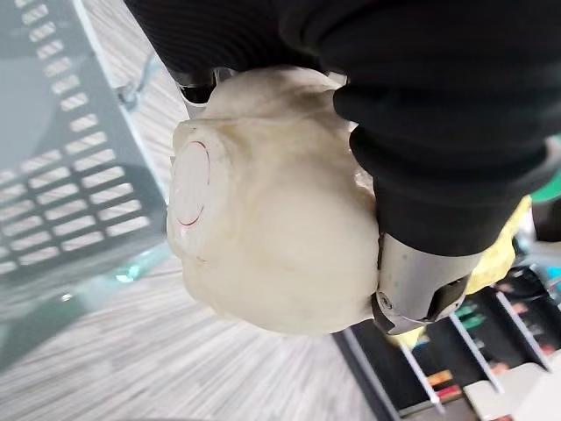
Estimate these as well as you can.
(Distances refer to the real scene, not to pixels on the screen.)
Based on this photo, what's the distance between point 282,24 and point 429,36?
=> 35 millimetres
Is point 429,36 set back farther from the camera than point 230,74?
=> no
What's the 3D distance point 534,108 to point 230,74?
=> 100 millimetres
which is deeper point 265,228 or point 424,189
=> point 265,228
